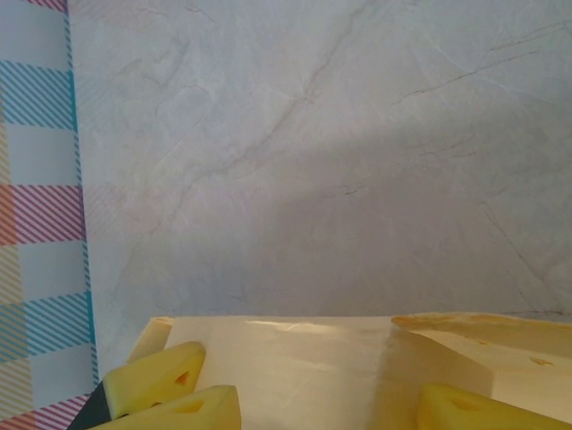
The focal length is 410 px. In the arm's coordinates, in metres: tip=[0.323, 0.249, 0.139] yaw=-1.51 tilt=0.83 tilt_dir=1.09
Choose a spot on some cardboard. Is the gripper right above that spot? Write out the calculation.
Cardboard: pixel (328, 385)
Spot straight below the gripper: (333, 402)
Error right in the image ≈ -0.004 m
Error up in the image ≈ 0.002 m
Image right, in the arm's axes = (cos(yaw), sin(yaw)) = (cos(-1.51), sin(-1.51)) = (0.061, -0.998)
Image up, in the arm's axes = (-sin(yaw), cos(yaw)) = (0.998, 0.061)
Move = error right × image right + error up × image up = -0.004 × (0.061, -0.998) + 0.002 × (0.998, 0.061) = (0.002, 0.004) m
Goal = tip + move = (0.323, 0.249) + (0.002, 0.004) = (0.325, 0.253) m
Distance to move = √(0.002² + 0.004²) = 0.004 m
Lined up (within 0.02 m)? 0.004 < 0.02, so yes
